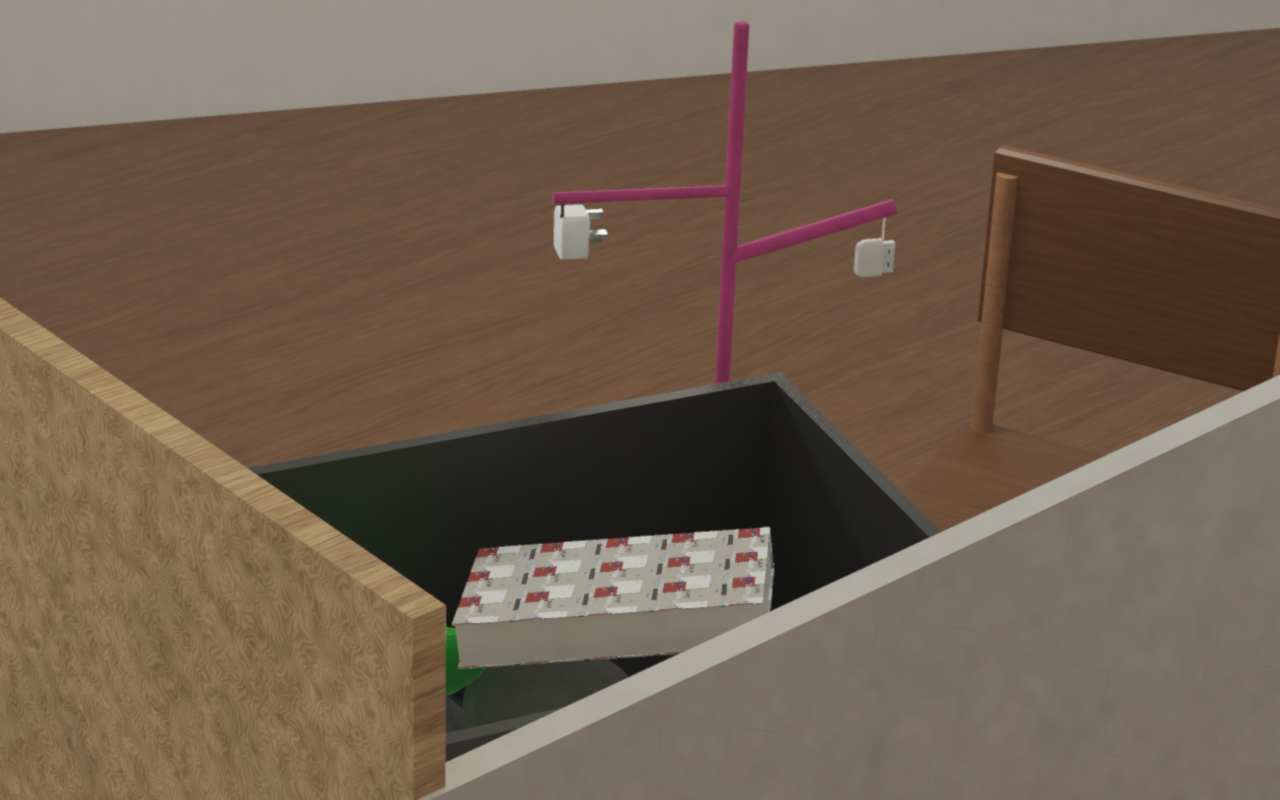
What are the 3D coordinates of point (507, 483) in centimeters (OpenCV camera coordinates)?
(-10.7, 6.8, 229.6)

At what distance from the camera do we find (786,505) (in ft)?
7.805

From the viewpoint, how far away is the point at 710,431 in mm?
2356

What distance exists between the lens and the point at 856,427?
463.8cm

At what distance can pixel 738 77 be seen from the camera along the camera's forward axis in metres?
2.341

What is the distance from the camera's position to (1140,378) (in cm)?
482.3

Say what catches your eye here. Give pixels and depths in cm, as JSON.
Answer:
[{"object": "book", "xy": [611, 597], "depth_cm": 208.9}]

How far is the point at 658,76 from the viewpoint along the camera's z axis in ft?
19.476

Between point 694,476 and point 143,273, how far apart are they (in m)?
2.850

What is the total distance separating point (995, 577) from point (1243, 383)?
6.184 feet

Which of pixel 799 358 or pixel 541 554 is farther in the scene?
pixel 799 358

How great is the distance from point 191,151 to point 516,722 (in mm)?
3765

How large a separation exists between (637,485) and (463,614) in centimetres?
30.5

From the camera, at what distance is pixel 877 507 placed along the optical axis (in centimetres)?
222.0

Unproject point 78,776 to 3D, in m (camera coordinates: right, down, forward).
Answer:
(-0.340, 0.228, 1.716)

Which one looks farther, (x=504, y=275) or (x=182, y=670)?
(x=504, y=275)

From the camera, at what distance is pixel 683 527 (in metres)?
2.391
